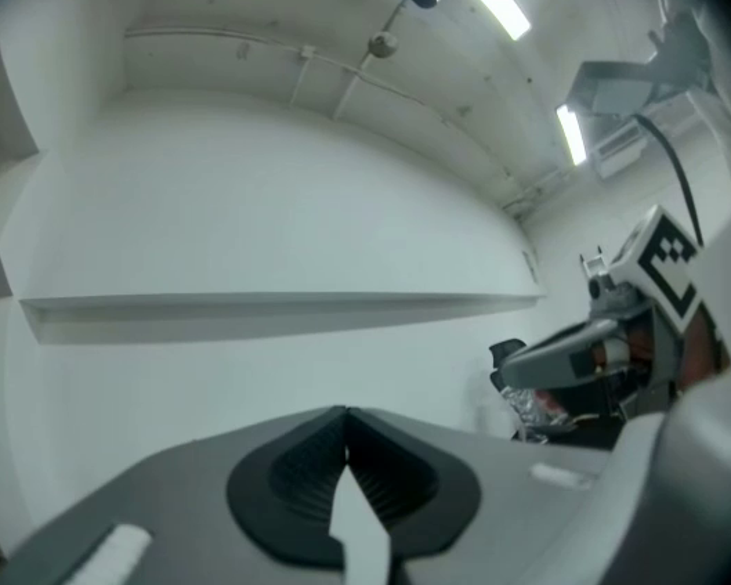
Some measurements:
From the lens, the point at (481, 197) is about 2.570 m away.
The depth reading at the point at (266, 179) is 0.860 m.
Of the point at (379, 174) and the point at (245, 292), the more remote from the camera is the point at (379, 174).
